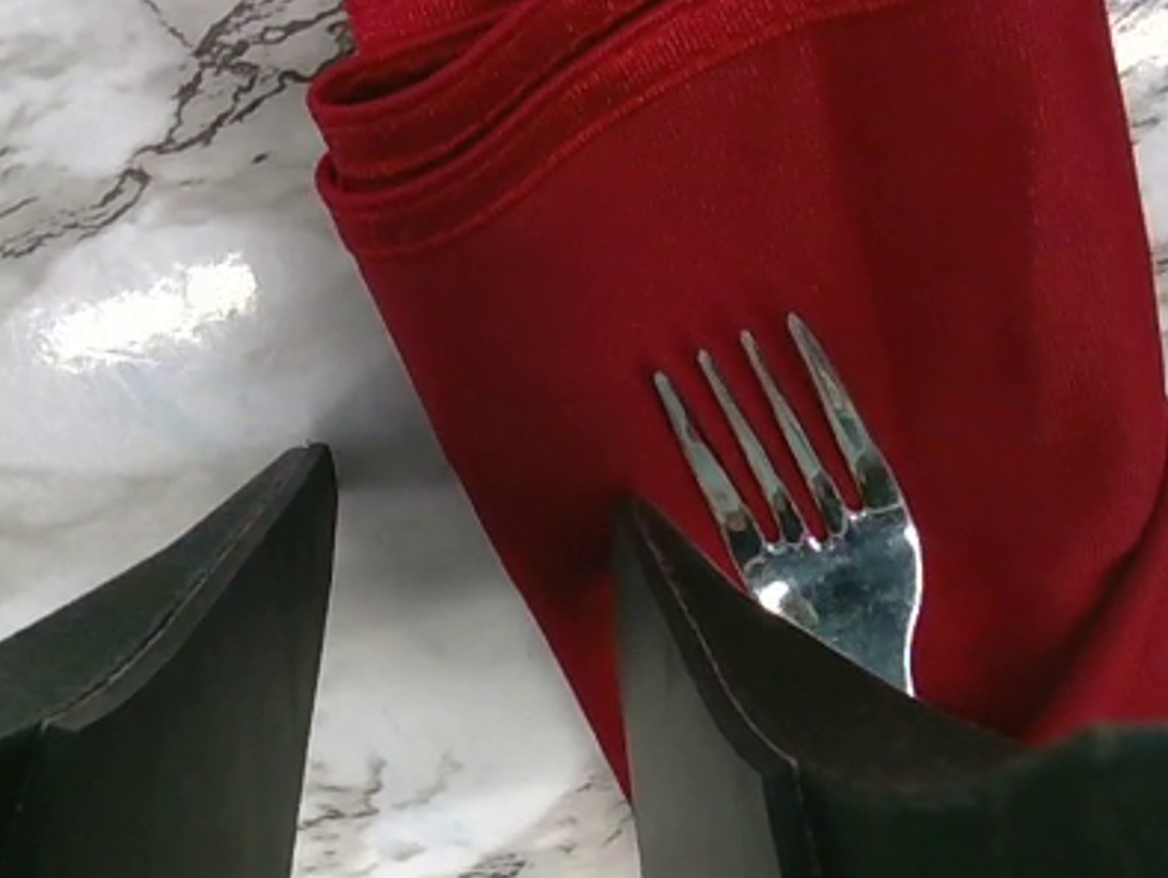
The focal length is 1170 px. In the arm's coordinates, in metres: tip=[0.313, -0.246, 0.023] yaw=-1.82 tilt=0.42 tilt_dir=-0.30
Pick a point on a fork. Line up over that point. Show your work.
Fork: at (846, 582)
Going straight down, the gripper lands at: (459, 513)
Offset right in the picture ≈ 0.051 m
Offset up in the picture ≈ -0.010 m
Picture right, in the arm's axes = (cos(yaw), sin(yaw)) = (cos(-1.82), sin(-1.82)) = (-0.247, -0.969)
Picture up, in the arm's axes = (-sin(yaw), cos(yaw)) = (0.969, -0.247)
Move = offset right × picture right + offset up × picture up = 0.051 × (-0.247, -0.969) + (-0.010) × (0.969, -0.247) = (-0.022, -0.047) m
Goal = tip + move = (0.313, -0.246) + (-0.022, -0.047) = (0.291, -0.293) m
Distance to move = √((-0.022)² + (-0.047)²) = 0.052 m
Lined up to begin with (within 0.02 m)? 0.052 ≥ 0.02, so no
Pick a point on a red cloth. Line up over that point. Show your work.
Red cloth: at (801, 69)
Going straight down, the gripper lands at: (459, 513)
Offset right in the picture ≈ 0.038 m
Offset up in the picture ≈ 0.057 m
Picture right, in the arm's axes = (cos(yaw), sin(yaw)) = (cos(-1.82), sin(-1.82)) = (-0.247, -0.969)
Picture up, in the arm's axes = (-sin(yaw), cos(yaw)) = (0.969, -0.247)
Move = offset right × picture right + offset up × picture up = 0.038 × (-0.247, -0.969) + 0.057 × (0.969, -0.247) = (0.046, -0.051) m
Goal = tip + move = (0.313, -0.246) + (0.046, -0.051) = (0.359, -0.297) m
Distance to move = √(0.046² + (-0.051)²) = 0.069 m
Lined up to begin with (within 0.02 m)? 0.069 ≥ 0.02, so no
